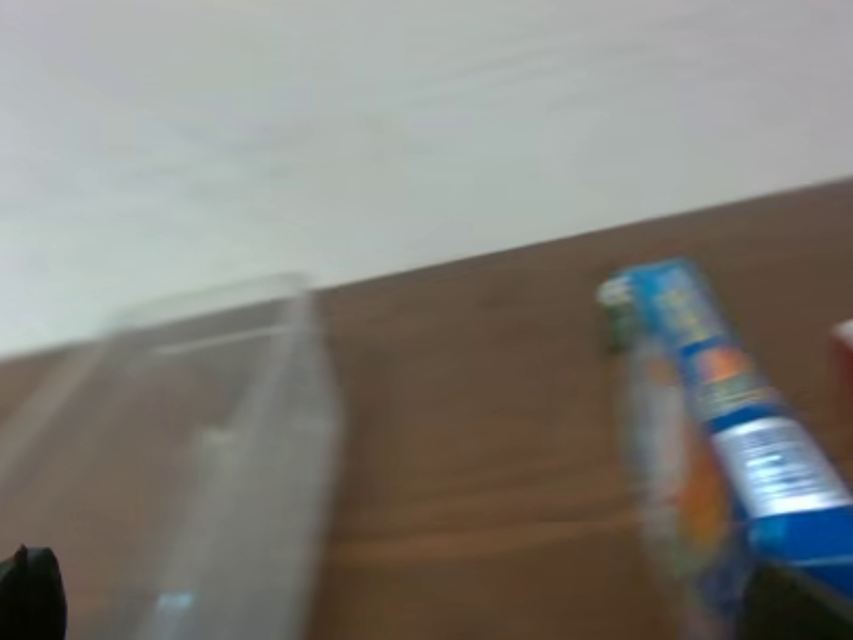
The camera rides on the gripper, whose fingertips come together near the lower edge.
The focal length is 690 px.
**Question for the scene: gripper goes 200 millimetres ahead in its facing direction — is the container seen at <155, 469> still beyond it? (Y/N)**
Y.

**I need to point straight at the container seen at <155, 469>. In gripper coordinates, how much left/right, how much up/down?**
Left by 152 millimetres, down by 166 millimetres.

